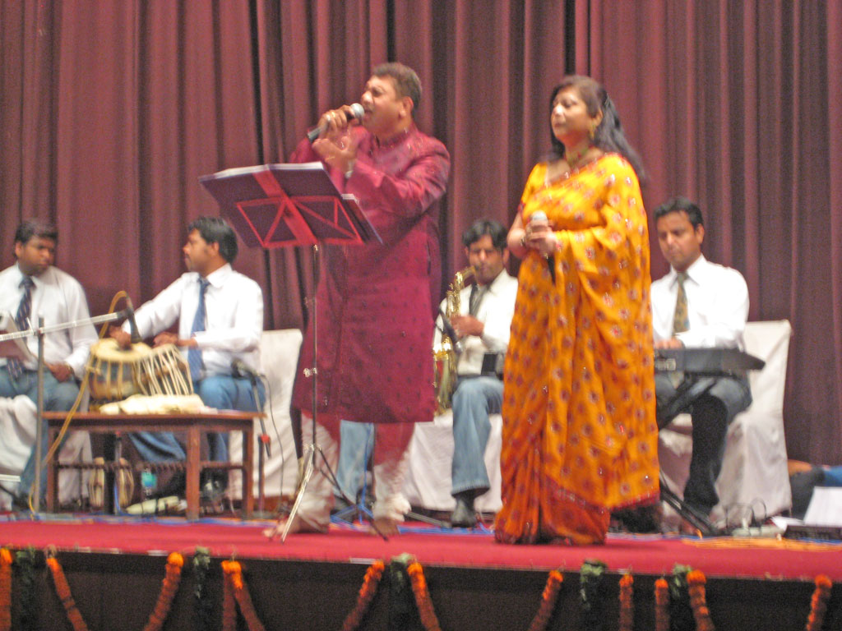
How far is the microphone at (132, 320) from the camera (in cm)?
885.2
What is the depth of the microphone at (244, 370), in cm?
1006.2
